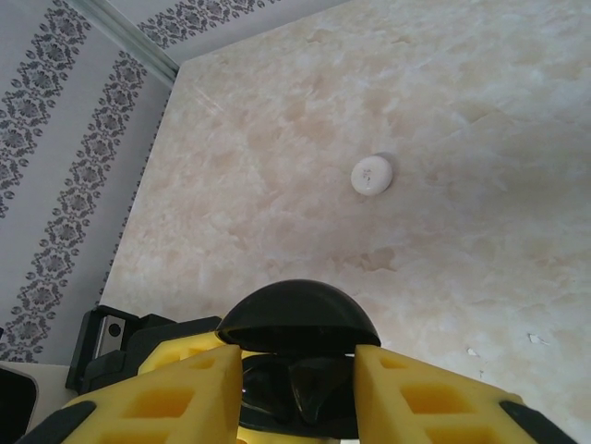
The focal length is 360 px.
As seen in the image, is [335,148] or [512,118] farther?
[335,148]

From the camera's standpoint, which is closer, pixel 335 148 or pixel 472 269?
pixel 472 269

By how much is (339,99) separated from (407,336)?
33.4 cm

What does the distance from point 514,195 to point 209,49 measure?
0.67m

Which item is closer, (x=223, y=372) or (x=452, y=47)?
(x=223, y=372)

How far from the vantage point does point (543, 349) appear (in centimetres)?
30.1

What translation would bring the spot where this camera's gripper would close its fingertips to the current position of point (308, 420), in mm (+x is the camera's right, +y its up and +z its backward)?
(3, -15, -1)

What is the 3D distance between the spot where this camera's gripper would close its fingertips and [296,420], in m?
0.02

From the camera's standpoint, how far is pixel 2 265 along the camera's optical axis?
1.949 ft

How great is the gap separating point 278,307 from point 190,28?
78.5cm

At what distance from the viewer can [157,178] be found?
700 millimetres

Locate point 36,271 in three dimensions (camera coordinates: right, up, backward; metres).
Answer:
(-0.458, -0.080, -0.635)

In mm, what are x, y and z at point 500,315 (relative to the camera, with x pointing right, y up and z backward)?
(185, -81, -326)

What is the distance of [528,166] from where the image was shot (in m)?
0.36

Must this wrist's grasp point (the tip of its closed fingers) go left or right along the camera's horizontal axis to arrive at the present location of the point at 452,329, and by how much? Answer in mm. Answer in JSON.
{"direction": "right", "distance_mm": 148}

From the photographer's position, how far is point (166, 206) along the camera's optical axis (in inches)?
25.68

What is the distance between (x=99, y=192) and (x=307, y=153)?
0.46 metres

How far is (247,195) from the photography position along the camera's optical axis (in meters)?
0.55

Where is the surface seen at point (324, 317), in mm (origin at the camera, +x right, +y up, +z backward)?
(7, -23, -92)

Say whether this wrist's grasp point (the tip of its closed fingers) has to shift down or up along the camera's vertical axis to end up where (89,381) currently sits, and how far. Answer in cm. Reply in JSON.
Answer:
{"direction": "down", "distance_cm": 2.3}

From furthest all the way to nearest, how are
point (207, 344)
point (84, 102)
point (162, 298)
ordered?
point (84, 102) → point (162, 298) → point (207, 344)

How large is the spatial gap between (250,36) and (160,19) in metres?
0.19

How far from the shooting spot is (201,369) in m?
0.08

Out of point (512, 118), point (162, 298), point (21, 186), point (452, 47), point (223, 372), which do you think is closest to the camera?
point (223, 372)

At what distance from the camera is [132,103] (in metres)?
0.79

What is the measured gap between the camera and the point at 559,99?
36.3cm

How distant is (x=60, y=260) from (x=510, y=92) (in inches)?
29.69
